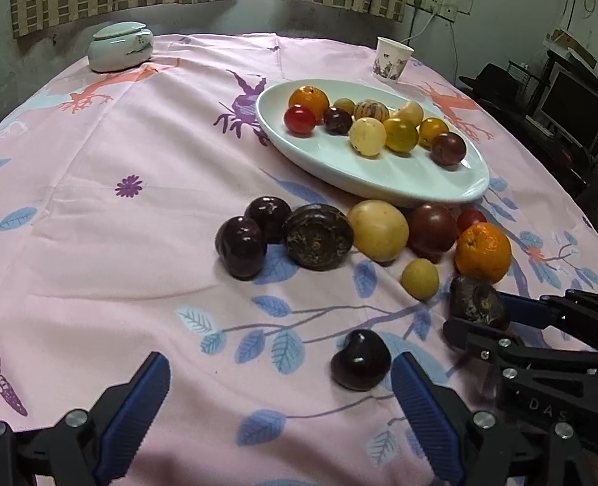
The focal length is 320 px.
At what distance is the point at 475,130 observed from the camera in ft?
1.50

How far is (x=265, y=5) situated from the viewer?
3.096ft

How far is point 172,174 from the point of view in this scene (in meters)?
0.25

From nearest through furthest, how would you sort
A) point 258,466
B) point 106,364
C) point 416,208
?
1. point 258,466
2. point 106,364
3. point 416,208

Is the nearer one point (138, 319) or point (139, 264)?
point (138, 319)

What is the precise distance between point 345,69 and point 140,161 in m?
0.46

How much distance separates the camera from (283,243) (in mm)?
212

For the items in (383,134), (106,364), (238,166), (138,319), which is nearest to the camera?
(106,364)

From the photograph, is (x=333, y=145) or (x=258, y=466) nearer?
(x=258, y=466)

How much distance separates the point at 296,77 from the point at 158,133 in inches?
10.93

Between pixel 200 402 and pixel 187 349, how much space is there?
0.103 ft

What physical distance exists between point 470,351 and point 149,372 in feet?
0.51

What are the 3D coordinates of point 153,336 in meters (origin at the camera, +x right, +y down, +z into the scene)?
(-0.078, 0.050, 0.150)

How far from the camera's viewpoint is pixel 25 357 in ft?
0.38

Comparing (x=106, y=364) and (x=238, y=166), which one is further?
(x=238, y=166)

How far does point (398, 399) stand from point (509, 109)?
53.65 inches

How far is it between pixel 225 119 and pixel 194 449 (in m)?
0.30

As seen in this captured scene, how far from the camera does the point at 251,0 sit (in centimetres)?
91.8

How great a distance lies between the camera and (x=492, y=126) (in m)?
0.47

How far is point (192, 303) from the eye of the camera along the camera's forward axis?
17.0 centimetres

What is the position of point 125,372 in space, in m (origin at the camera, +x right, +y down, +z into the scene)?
(-0.088, 0.065, 0.132)

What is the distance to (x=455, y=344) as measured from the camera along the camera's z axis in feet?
0.55

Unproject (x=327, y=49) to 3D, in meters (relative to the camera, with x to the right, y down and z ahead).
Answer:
(0.073, -0.455, 0.635)
